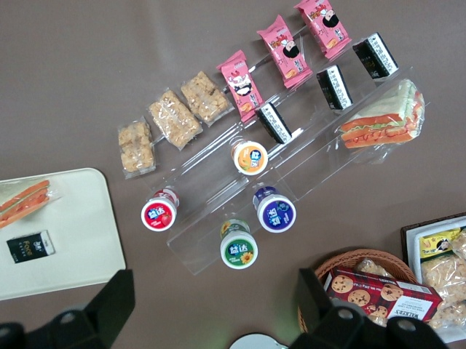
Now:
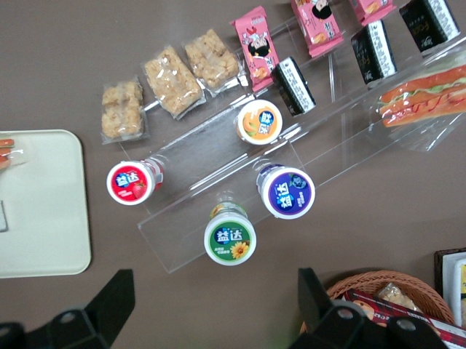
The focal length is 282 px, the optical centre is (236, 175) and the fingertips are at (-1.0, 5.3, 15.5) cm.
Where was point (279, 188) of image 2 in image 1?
[270, 212]
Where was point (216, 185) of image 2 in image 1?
[222, 207]
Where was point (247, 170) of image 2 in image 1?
[245, 192]
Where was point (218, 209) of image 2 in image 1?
[226, 226]
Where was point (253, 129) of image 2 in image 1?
[246, 165]
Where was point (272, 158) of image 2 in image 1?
[263, 182]
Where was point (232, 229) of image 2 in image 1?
[240, 244]
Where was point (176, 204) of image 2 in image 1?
[193, 224]
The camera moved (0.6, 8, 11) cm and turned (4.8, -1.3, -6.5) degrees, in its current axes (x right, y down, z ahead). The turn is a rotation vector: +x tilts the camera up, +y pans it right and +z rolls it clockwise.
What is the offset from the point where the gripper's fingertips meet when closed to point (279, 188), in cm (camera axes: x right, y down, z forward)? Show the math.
Same point in image 1: (270, 212)
Lens distortion: small
Without the rotation = (270, 212) rotated by (-4.8, 1.3, 6.5) degrees = (271, 241)
Parallax in y = 241 - 188 = 53 px
Pixels from centre = 241 - 175 = 66 px
Depth = (focal length * move down - pixels from centre * move ahead) / parallax = (282 * 8 - 66 * 11) / 53 = (2256 - 726) / 53 = 1530 / 53 = 28.9 cm
Right of the camera = (x - centre x) * depth / focal length = (279 - 236) * 28.9 / 282 = 4.4 cm
Down from the camera = (y - centre y) * depth / focal length = (188 - 175) * 28.9 / 282 = 1.3 cm
Offset = (right, down, depth) - fingertips = (4.4, 1.3, 28.9) - (-1.0, 5.3, 15.5) = (5.4, -4.0, 13.4) cm
Between the fingers? no
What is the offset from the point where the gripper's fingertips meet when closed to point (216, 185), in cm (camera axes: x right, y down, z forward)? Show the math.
Same point in image 1: (222, 207)
Lens distortion: small
Without the rotation = (222, 207) rotated by (-4.8, 1.3, 6.5) degrees = (223, 230)
Parallax in y = 230 - 185 = 45 px
Pixels from centre = 230 - 175 = 55 px
Depth = (focal length * move down - pixels from centre * move ahead) / parallax = (282 * 8 - 55 * 11) / 45 = (2256 - 605) / 45 = 1651 / 45 = 36.7 cm
Right of the camera = (x - centre x) * depth / focal length = (216 - 236) * 36.7 / 282 = -2.6 cm
Down from the camera = (y - centre y) * depth / focal length = (185 - 175) * 36.7 / 282 = 1.3 cm
Offset = (right, down, depth) - fingertips = (-2.6, 1.3, 36.7) - (-1.0, 5.3, 15.5) = (-1.6, -4.0, 21.2) cm
Between the fingers? no
